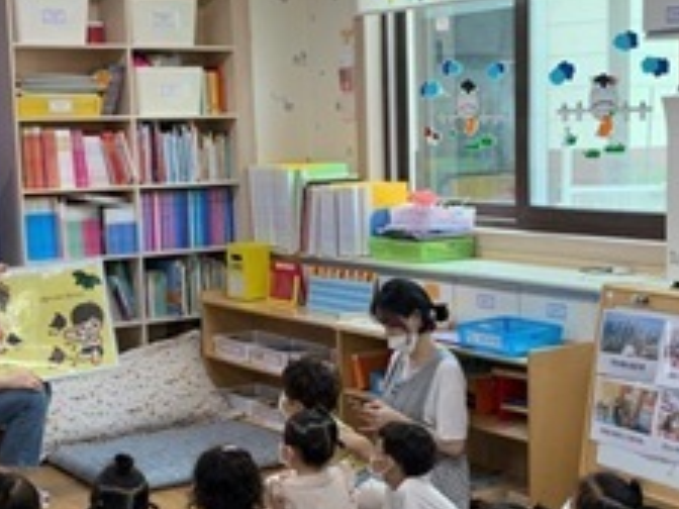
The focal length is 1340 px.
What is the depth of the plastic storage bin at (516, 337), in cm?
473.0
